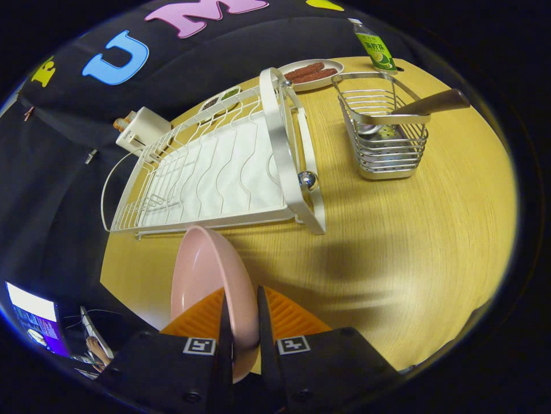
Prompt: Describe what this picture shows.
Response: A gripper with orange-sided fingers holds a pink bowl or dish at a wooden table with a white dish rack, a metal wire basket, a plate of sausage-like food and a green-labelled bottle.

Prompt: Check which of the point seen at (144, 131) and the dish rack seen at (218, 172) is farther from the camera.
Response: The point seen at (144, 131) sits farther back.

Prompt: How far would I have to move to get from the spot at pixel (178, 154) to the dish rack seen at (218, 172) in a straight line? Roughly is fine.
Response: approx 0.21m

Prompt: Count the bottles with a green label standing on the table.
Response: There is one.

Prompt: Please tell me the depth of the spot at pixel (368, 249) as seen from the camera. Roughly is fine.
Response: The depth is 0.16m.

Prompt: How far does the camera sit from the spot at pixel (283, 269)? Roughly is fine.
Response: It's 0.18m away.

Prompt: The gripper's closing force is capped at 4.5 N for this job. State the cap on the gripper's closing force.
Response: 4.5 N

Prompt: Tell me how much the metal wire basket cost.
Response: Can't tell from a photo.

